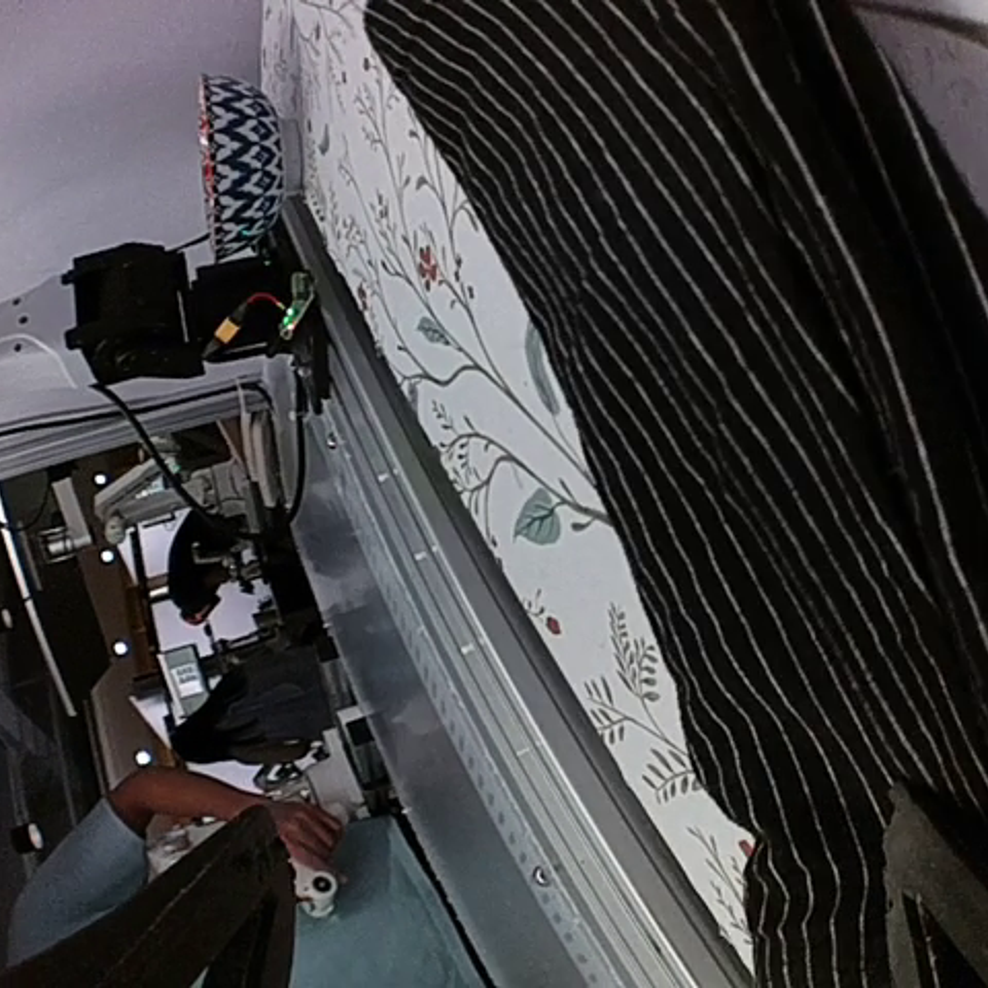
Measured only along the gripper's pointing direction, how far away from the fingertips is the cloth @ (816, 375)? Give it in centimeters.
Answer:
2.1 cm.
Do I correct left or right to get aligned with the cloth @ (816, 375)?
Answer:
Right.
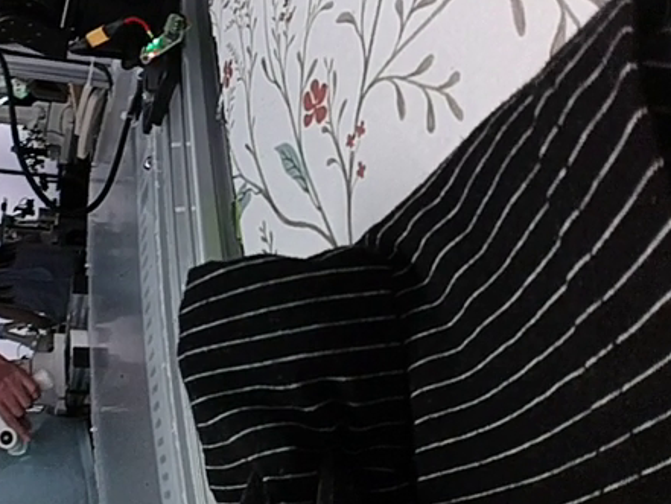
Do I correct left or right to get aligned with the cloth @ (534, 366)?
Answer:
Right.
